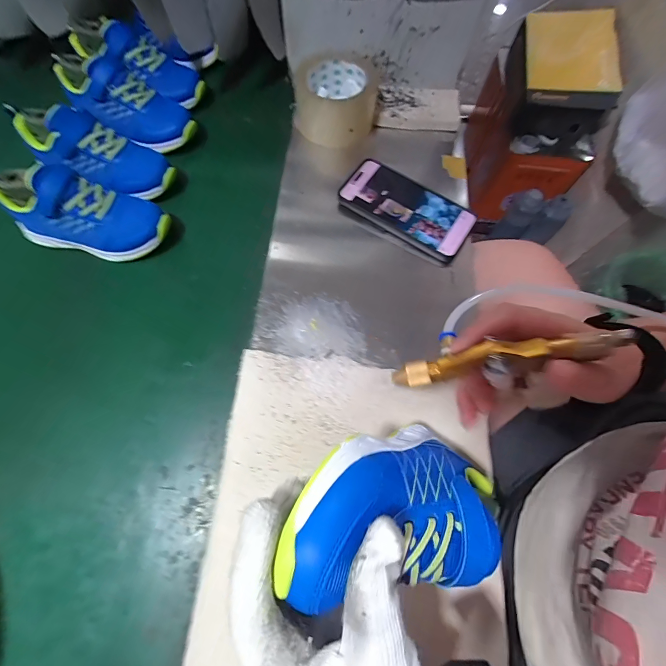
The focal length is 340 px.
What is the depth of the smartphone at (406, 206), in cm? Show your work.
Edge pixels: (346, 180), (464, 243)
Real span across the line of sight ≈ 16.5 cm
Apparent span = √((464 - 346)² + (243 - 180)²) = 134 px
Distance from the camera = focal length · real span / apparent span = 340 · 16.5 / 134 = 41.9 cm
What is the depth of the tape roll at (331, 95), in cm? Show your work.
Edge pixels: (336, 53), (336, 149)
Real span across the line of sight ≈ 13.0 cm
Apparent span = 149 - 53 = 96 px
Distance from the camera = focal length · real span / apparent span = 340 · 13.0 / 96 = 46.0 cm
